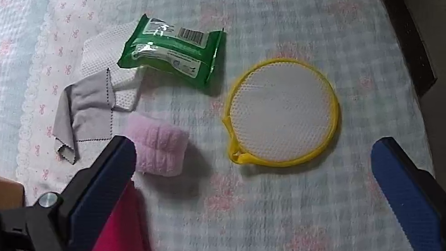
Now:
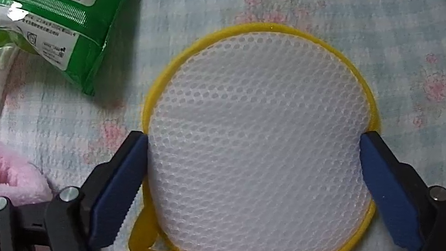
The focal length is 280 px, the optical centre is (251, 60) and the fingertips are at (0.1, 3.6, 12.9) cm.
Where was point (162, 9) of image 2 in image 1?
[237, 49]
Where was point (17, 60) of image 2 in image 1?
[147, 74]
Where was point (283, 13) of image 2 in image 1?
[293, 52]
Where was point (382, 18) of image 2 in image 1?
[341, 52]
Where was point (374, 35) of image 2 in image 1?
[336, 60]
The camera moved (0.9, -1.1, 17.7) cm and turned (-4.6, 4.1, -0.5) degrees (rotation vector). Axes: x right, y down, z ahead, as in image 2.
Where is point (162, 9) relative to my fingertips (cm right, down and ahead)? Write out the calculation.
Same point in image 1: (237, 49)
Lens distortion: small
With the camera's turn undone = (237, 49) rotated by (4.6, -4.1, 0.5) degrees = (217, 26)
Shift in x = 217 − 162 = 55 px
Pixels from centre = 217 − 251 = -34 px
Depth = (focal length × move right − pixels from centre × move ahead) ÷ shift = (280 × 0.9 − (-34) × 17.7) ÷ 55 = (252 − (-601.8)) ÷ 55 = 853.8 ÷ 55 = 15.5 cm
Right of the camera ≈ -5.2 cm
Down from the camera ≈ -2.9 cm
From the fingertips = (right, down, depth) − fingertips = (-5.2, -2.9, 15.5) − (0.1, 3.6, 12.9) = (-5.3, -6.5, 2.6) cm
Between the fingers? no
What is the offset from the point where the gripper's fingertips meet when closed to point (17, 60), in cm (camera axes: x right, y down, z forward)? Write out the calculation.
Same point in image 1: (147, 74)
Lens distortion: too large to triangulate
Depth ≈ 13.9 cm
Right of the camera ≈ -15.9 cm
Down from the camera ≈ 0.0 cm
From the fingertips = (right, down, depth) − fingertips = (-15.9, 0.0, 13.9) − (0.1, 3.6, 12.9) = (-16.0, -3.6, 1.0) cm
Between the fingers? no
